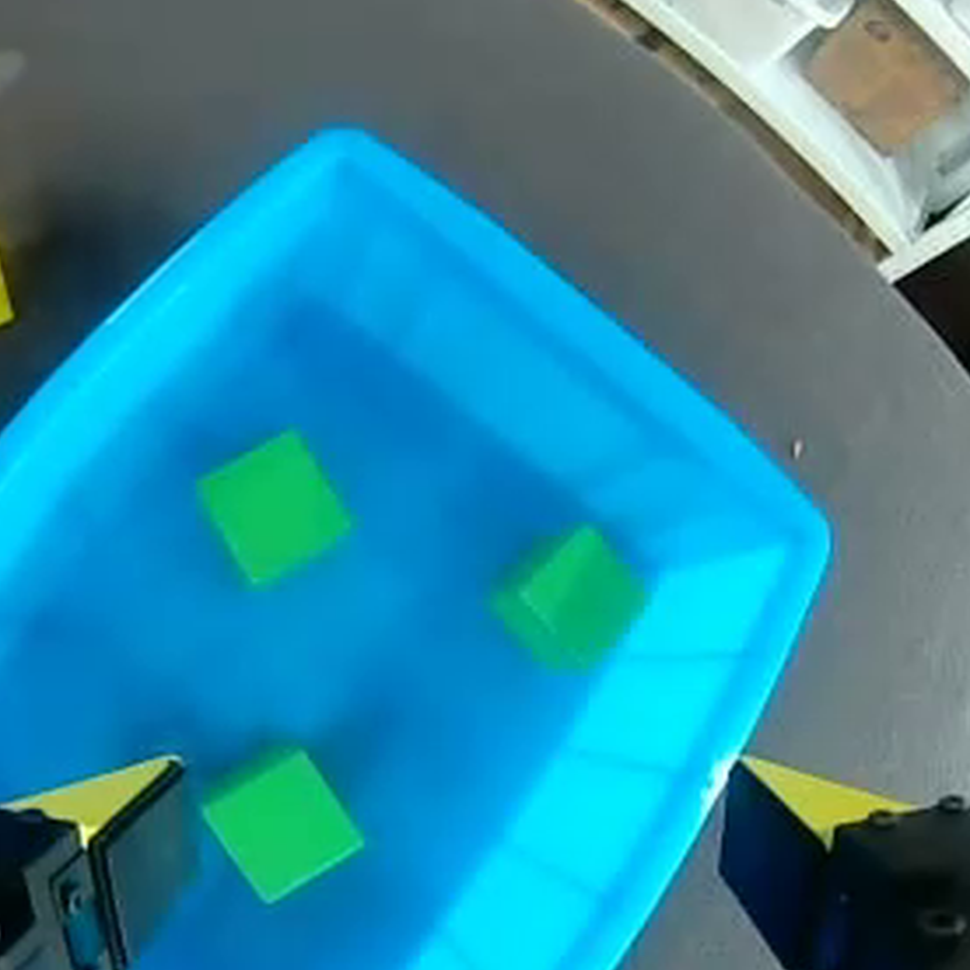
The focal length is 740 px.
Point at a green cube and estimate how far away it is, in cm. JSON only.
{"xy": [278, 516], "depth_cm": 17.3}
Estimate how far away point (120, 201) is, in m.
0.210
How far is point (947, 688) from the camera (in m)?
0.277
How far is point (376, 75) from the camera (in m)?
0.250
